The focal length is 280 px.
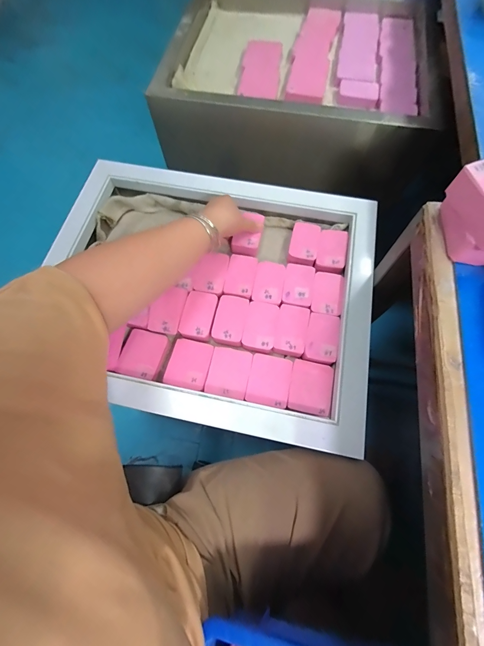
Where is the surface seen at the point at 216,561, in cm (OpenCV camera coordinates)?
(-3.0, 27.9, 33.2)

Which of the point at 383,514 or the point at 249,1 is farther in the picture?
the point at 249,1

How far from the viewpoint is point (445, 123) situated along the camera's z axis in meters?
0.442

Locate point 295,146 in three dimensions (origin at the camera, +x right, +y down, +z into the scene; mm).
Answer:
(105, -348, 559)

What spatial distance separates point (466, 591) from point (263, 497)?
0.231 meters

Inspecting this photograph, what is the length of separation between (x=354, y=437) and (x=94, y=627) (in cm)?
29.7

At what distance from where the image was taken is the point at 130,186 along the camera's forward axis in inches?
20.24

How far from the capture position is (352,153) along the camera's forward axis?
523 mm

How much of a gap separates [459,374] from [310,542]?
0.890 feet

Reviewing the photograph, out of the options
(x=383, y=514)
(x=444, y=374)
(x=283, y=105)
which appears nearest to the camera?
(x=444, y=374)

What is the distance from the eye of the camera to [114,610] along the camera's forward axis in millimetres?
155

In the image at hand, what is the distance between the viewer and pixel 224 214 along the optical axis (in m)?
0.414

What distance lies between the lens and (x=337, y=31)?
1.949 ft

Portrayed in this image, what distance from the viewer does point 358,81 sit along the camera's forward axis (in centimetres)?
53.5

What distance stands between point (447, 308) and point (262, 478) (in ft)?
0.989

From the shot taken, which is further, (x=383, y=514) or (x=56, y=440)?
(x=383, y=514)

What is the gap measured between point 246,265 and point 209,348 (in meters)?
0.147

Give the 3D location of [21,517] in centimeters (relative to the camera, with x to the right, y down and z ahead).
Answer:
(-10.8, 9.5, 13.8)

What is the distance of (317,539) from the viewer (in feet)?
1.133

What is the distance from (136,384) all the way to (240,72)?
0.614 m

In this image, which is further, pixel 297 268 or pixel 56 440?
pixel 297 268

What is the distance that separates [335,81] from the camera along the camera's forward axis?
1.780 feet

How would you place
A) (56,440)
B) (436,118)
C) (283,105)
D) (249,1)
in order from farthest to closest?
(249,1), (283,105), (436,118), (56,440)
